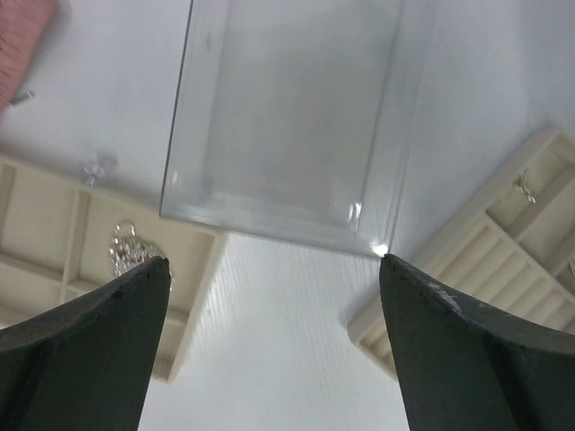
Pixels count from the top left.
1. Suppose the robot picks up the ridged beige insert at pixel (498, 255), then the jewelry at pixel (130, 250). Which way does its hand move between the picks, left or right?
Left.
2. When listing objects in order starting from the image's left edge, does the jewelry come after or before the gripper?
Before.
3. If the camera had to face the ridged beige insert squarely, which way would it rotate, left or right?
Right.
